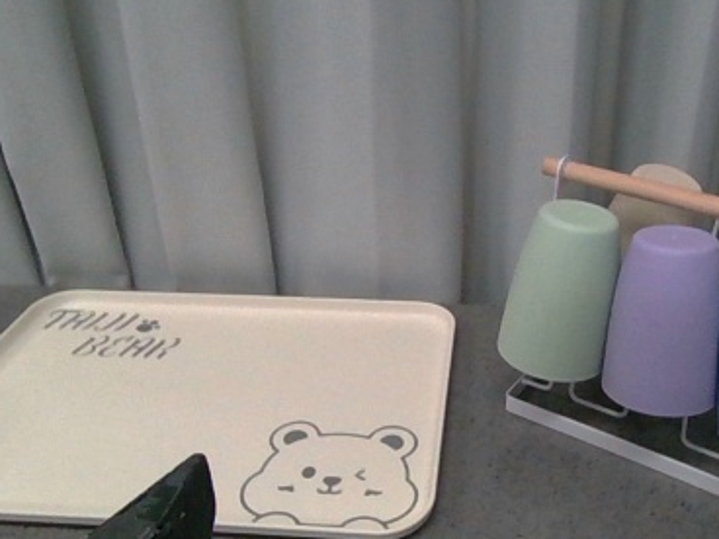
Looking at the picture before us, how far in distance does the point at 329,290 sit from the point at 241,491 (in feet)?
0.866

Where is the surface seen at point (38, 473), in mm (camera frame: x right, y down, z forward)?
(-218, 140, 552)

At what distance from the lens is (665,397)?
0.464m

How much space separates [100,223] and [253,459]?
318 millimetres

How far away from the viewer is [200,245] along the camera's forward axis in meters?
0.733

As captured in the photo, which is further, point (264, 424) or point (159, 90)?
point (159, 90)

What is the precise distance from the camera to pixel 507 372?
24.80 inches

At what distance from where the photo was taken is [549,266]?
1.618 ft

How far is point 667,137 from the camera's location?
0.639m

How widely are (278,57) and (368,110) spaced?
86 millimetres

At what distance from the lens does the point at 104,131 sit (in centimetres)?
72.1

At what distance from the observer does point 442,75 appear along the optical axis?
25.02 inches

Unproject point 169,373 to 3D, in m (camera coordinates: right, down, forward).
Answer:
(-0.152, 0.085, 0.648)

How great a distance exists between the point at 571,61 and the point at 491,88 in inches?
2.90

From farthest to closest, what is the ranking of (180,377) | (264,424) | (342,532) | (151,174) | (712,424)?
(151,174)
(180,377)
(264,424)
(712,424)
(342,532)

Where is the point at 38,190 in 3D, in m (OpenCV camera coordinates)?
(-0.283, -0.069, 0.730)

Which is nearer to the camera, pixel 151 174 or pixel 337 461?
pixel 337 461

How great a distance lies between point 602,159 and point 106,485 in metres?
0.472

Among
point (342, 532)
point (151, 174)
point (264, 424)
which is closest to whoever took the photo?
point (342, 532)

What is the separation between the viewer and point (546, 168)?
1.855ft

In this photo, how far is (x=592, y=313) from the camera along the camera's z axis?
49.3 centimetres

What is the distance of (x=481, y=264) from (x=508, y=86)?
0.551ft
